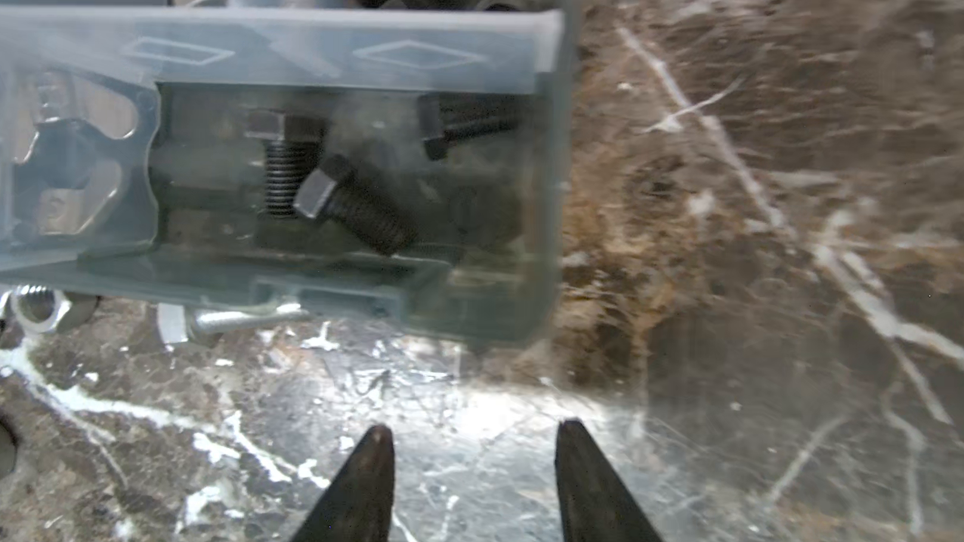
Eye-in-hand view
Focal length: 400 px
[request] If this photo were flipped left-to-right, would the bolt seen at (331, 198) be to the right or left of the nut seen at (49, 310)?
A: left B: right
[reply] A
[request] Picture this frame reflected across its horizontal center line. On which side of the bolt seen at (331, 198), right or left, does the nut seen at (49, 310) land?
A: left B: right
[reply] A
